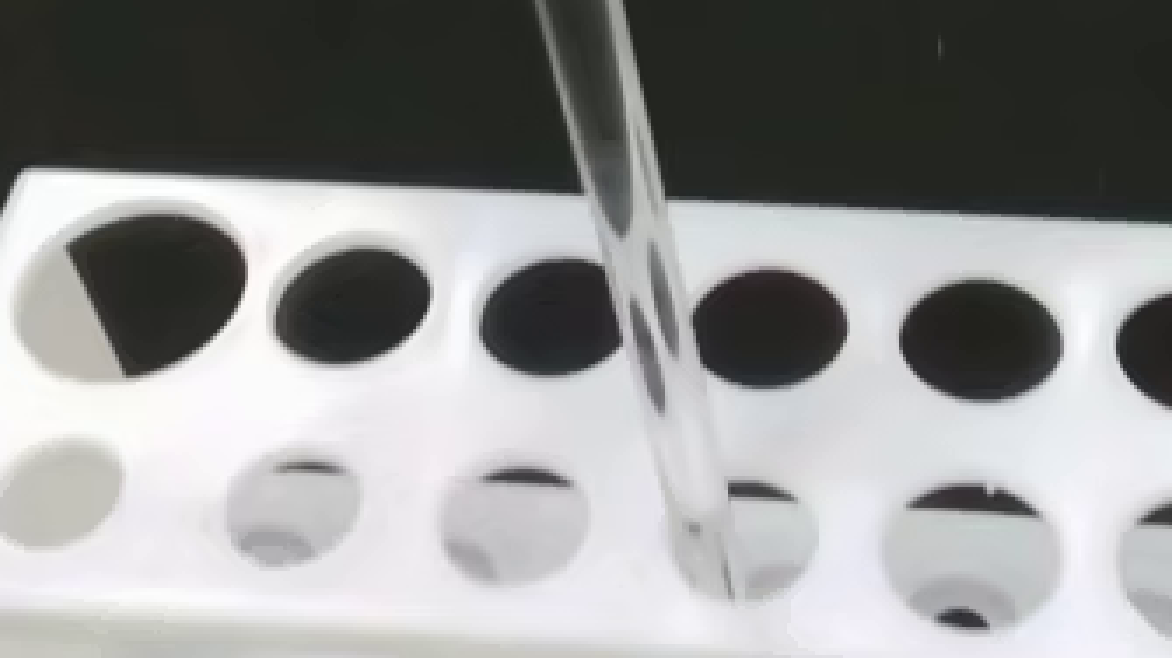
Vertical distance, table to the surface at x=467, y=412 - 9 cm
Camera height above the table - 32 cm
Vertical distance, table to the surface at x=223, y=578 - 9 cm
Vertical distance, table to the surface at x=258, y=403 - 9 cm
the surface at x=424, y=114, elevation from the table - 0 cm
